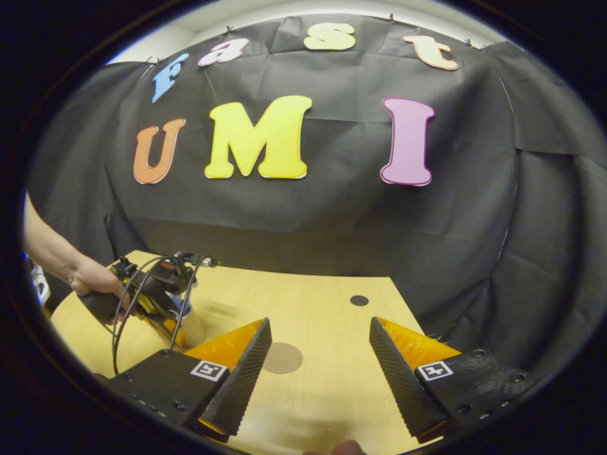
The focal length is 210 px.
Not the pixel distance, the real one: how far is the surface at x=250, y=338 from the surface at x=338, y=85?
731 millimeters
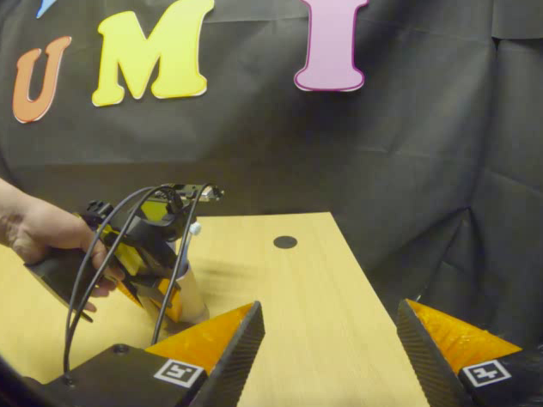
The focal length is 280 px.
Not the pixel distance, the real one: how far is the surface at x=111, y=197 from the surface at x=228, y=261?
426 millimeters
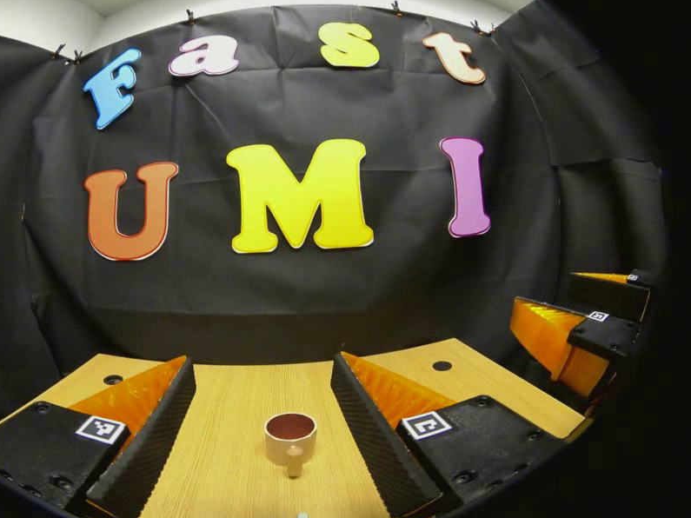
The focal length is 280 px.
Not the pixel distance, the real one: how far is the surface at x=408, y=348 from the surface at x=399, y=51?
1035 millimeters
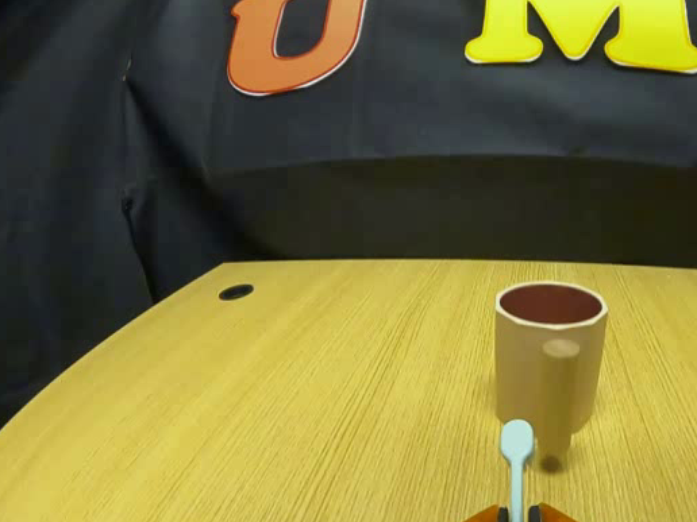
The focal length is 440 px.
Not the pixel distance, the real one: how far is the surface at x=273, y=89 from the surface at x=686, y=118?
609 millimeters
